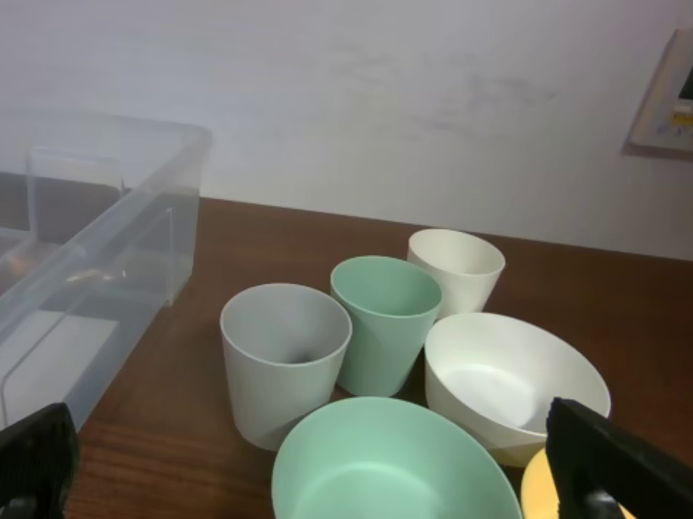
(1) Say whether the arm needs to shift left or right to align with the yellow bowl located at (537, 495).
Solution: I'm going with right.
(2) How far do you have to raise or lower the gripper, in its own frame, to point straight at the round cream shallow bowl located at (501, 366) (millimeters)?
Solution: For the arm to point straight at the round cream shallow bowl located at (501, 366), its up/down shift in the gripper's own frame is 159 millimeters down.
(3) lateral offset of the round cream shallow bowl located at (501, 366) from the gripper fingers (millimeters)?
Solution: 156 millimeters to the right, approximately.
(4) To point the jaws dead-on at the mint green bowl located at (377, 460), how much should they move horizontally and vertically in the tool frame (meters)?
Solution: In gripper coordinates, pointing the fingers straight at the mint green bowl located at (377, 460) calls for a shift of 0.045 meters to the right and 0.154 meters down.
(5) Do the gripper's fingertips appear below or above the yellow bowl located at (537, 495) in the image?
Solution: In the image, the gripper's fingertips are above the yellow bowl located at (537, 495).
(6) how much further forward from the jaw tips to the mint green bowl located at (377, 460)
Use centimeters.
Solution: The mint green bowl located at (377, 460) is 13.1 centimeters ahead.
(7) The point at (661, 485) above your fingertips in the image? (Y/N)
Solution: N.
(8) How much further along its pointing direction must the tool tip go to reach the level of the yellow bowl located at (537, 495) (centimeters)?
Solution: Around 9.1 centimeters to go.
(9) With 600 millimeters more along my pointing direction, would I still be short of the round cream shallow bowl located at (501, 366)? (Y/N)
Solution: N
